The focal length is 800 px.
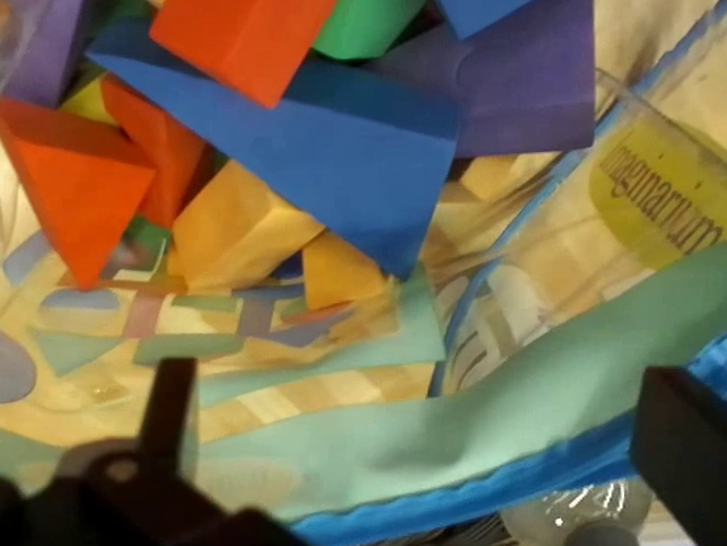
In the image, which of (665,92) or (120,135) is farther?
(665,92)

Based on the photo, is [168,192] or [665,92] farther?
[665,92]

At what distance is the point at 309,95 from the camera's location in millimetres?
304

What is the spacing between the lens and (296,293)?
36.5 cm

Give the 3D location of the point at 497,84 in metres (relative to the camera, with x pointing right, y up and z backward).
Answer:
(0.052, 0.074, -0.327)

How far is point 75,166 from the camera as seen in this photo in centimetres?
31.8

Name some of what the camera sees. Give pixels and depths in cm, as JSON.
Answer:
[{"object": "orange block", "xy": [234, 228], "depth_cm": 35.0}, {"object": "blue block", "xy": [316, 162], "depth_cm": 31.3}]

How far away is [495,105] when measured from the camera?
1.084 feet

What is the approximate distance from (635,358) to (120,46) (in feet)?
0.704

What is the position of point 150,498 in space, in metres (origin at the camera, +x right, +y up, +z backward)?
(-0.028, -0.030, -0.104)

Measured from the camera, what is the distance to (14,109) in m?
0.316

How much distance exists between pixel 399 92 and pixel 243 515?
0.812 ft

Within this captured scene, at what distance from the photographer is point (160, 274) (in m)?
0.383

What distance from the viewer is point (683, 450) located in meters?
0.148

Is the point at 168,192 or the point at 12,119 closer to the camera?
the point at 12,119

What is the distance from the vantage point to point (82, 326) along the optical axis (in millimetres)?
354

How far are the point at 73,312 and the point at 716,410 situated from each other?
291 mm

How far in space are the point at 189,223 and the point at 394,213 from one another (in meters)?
0.107
